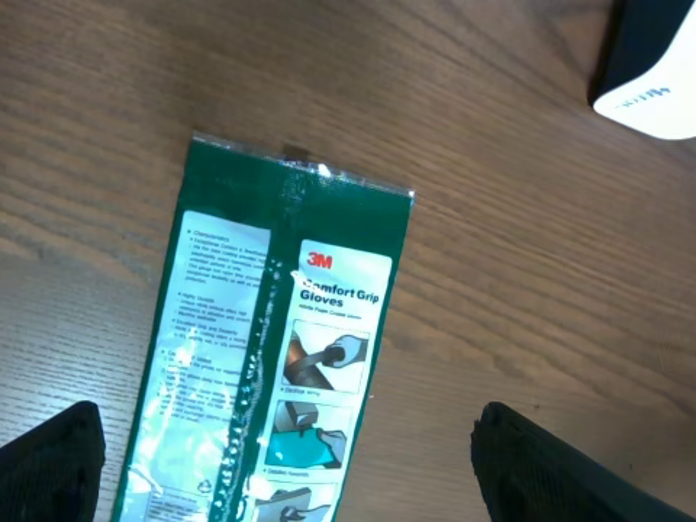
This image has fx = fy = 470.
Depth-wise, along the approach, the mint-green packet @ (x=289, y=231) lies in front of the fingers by 18.5 centimetres.
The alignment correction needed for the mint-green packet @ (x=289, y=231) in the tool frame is 0.1 centimetres to the right and 3.4 centimetres down.
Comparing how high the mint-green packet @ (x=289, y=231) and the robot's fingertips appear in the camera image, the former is higher.
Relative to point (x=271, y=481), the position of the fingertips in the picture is higher.
